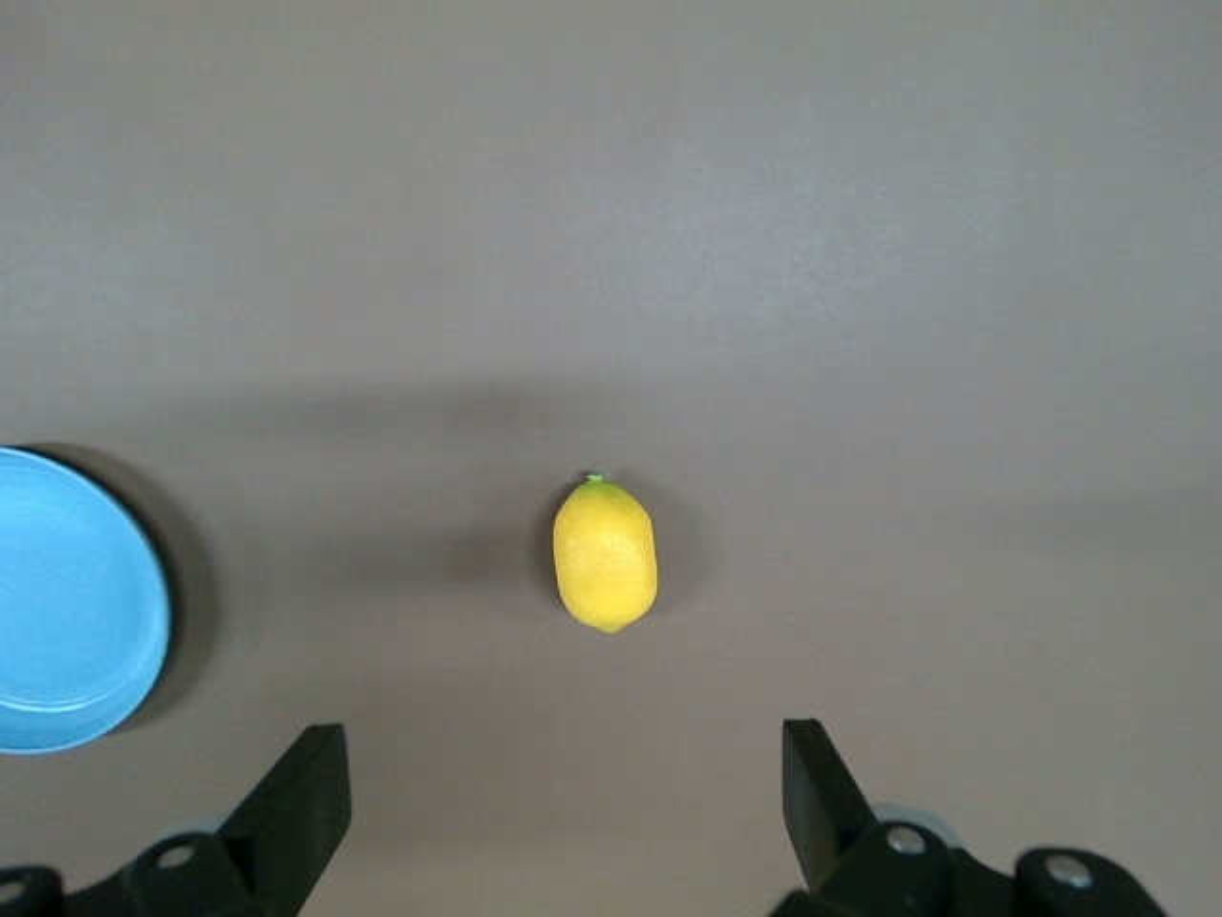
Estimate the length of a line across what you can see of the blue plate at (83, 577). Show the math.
Real size ≈ 17.3 cm
Edge pixels: (84, 478), (84, 742)
Apparent size = 742 - 478 = 264 px
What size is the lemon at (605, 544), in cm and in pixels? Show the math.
Real size ≈ 8.6 cm
Edge pixels: (605, 480), (605, 629)
Apparent size = 629 - 480 = 149 px
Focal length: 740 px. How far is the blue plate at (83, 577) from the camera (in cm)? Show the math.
Distance = focal length × real size / apparent size = 740 × 17.3 / 264 = 48.5 cm
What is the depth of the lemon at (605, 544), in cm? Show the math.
Distance = focal length × real size / apparent size = 740 × 8.6 / 149 = 42.7 cm
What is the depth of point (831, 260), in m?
0.43
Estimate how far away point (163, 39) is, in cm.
41.1
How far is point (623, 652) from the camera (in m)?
0.48
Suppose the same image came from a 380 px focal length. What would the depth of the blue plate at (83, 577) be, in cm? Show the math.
Distance = focal length × real size / apparent size = 380 × 17.3 / 264 = 24.9 cm
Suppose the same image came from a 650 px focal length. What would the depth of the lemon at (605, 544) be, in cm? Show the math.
Distance = focal length × real size / apparent size = 650 × 8.6 / 149 = 37.5 cm
